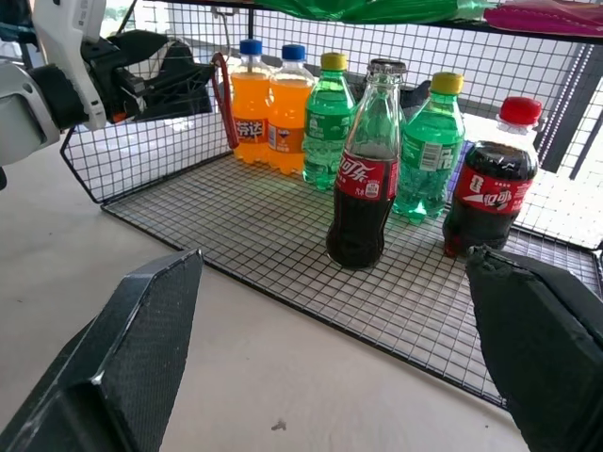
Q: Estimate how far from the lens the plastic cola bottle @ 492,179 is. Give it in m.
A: 0.311
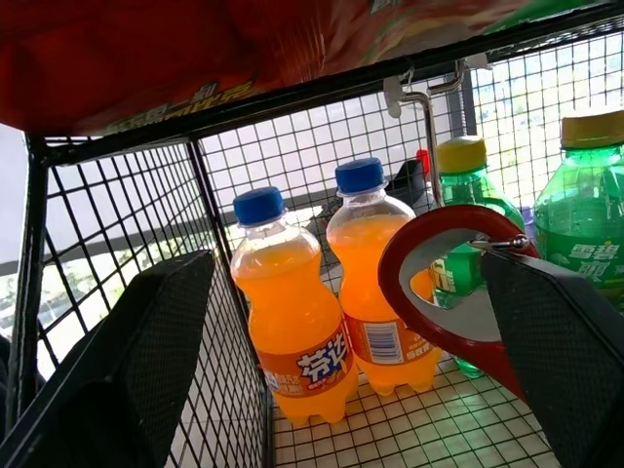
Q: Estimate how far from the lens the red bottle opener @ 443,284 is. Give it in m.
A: 0.237
